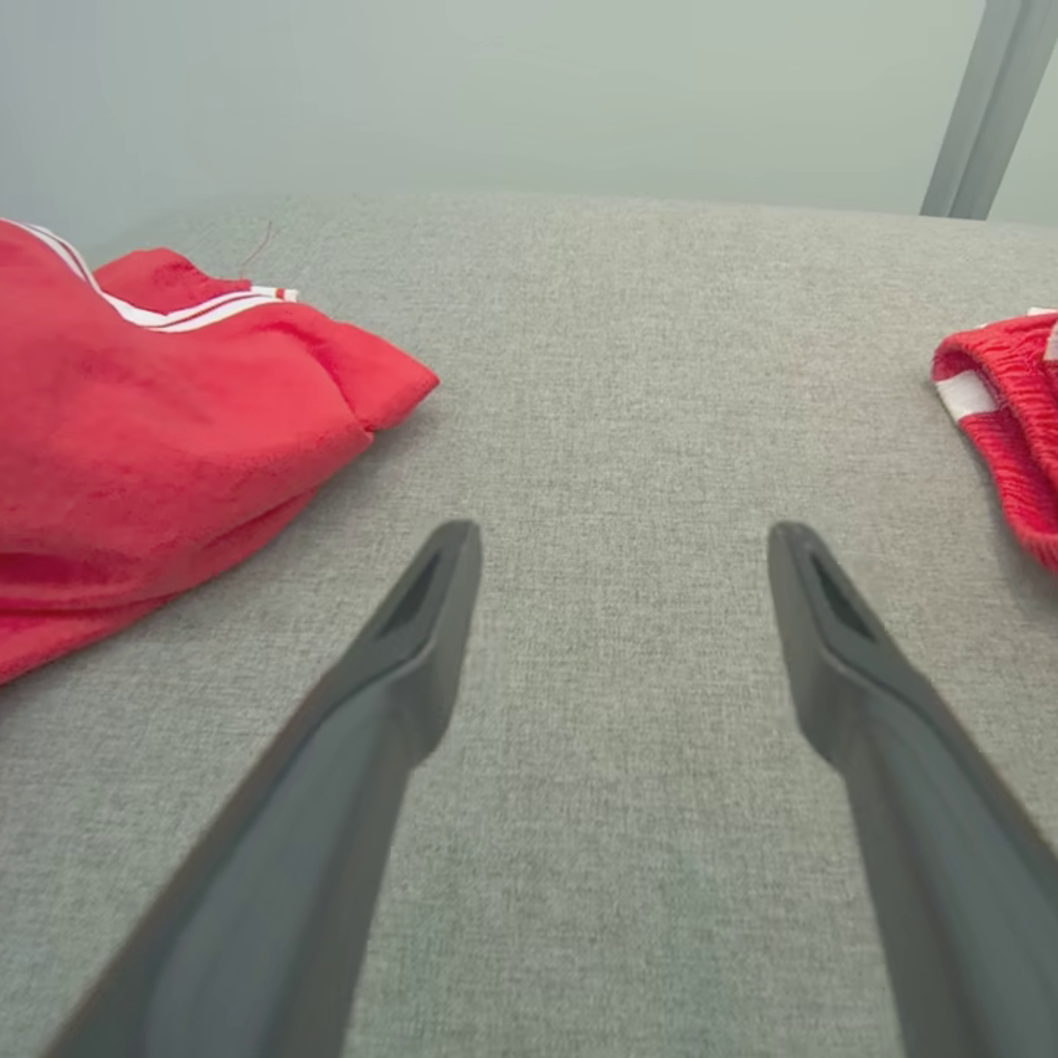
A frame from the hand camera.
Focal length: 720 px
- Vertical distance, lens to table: 16.6 cm.
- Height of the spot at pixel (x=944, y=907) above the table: 10.0 cm.
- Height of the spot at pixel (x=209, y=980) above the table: 10.3 cm.
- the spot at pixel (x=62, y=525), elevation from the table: 4.5 cm.
